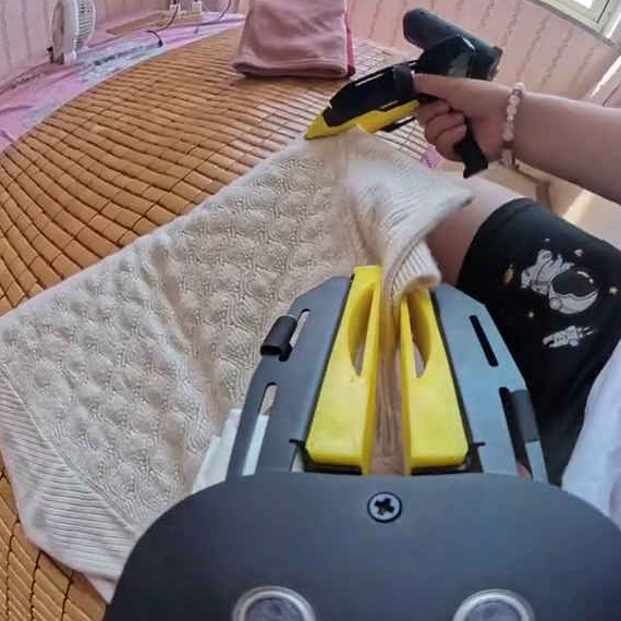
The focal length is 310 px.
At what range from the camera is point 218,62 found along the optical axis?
56.7cm

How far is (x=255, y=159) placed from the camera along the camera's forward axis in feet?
1.265

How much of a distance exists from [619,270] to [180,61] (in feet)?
2.988

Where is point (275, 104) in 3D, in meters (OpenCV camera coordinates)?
(-0.081, -0.350, 0.466)

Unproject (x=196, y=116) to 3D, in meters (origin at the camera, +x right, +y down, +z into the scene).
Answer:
(-0.210, -0.309, 0.444)

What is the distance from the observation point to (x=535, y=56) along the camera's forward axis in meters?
0.743

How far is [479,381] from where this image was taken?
69 millimetres

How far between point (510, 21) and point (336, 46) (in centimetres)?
99.2

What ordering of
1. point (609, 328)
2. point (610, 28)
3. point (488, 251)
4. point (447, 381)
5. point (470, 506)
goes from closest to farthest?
point (470, 506) → point (447, 381) → point (609, 328) → point (488, 251) → point (610, 28)

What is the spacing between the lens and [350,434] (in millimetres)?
68

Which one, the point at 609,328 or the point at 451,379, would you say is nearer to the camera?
the point at 451,379

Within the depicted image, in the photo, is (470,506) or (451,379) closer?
(470,506)

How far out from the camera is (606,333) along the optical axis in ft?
0.474

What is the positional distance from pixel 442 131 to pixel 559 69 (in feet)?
4.292

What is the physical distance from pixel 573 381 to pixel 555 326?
4.5cm

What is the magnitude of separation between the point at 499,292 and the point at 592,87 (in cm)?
140.5

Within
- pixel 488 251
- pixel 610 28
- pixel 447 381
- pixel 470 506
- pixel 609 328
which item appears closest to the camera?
pixel 470 506

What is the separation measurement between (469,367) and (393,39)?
1586mm

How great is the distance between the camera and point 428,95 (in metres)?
0.218

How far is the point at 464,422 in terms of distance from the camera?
0.210ft

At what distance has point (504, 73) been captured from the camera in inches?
34.94

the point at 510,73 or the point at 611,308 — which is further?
the point at 510,73

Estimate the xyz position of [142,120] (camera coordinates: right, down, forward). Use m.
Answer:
(-0.312, -0.302, 0.437)
